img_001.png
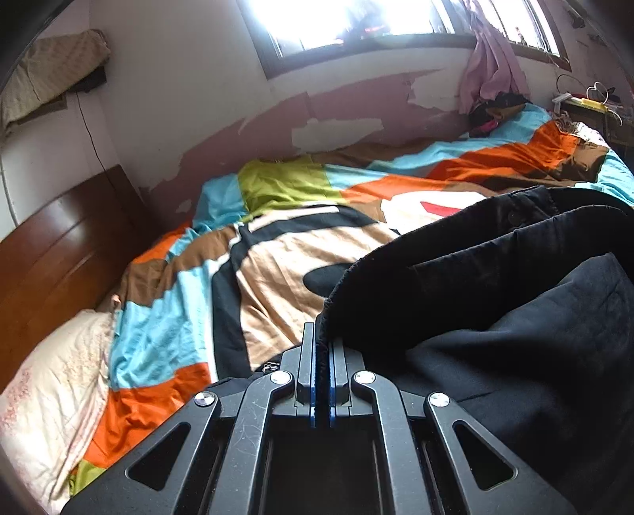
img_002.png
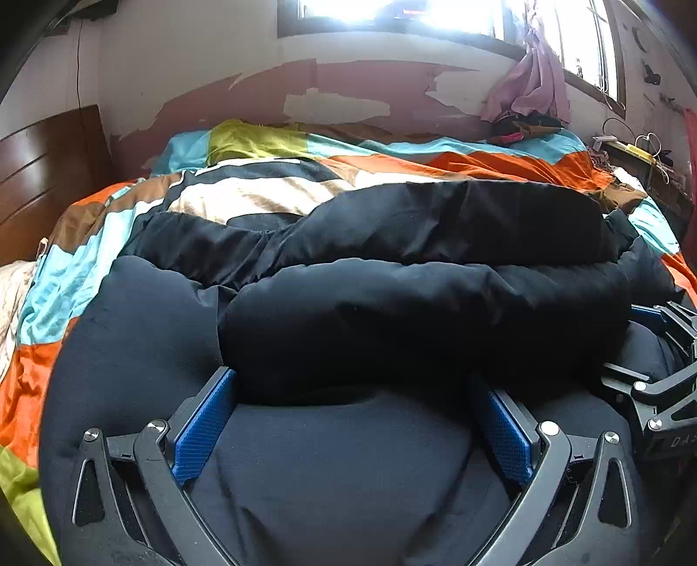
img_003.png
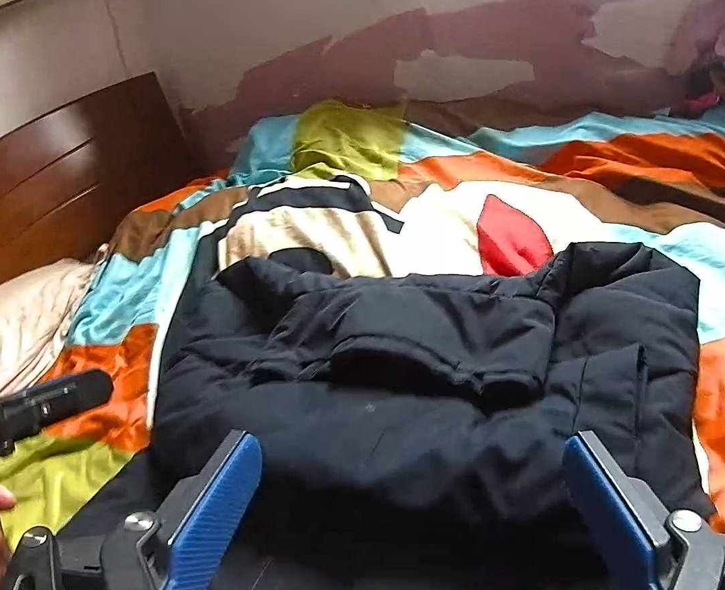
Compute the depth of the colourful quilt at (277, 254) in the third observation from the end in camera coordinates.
Approx. 0.397 meters
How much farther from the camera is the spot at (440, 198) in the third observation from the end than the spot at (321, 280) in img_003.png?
0.075 meters
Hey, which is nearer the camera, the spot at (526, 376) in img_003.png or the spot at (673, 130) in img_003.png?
The spot at (526, 376) in img_003.png
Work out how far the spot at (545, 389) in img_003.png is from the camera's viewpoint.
Approx. 0.251 meters
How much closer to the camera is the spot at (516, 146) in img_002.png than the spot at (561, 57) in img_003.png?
0.179 meters
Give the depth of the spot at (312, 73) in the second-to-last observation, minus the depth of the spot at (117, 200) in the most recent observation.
-0.465 meters
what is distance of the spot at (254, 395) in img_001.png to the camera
Approx. 0.067 meters
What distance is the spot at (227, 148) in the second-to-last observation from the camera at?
Approx. 0.575 meters
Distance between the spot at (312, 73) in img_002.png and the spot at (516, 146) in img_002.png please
Approx. 0.745 meters
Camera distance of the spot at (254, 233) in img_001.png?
Approx. 0.462 meters
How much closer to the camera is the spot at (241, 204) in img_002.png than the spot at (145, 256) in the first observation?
0.264 meters
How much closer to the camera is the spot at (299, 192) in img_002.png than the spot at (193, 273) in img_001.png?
0.131 meters
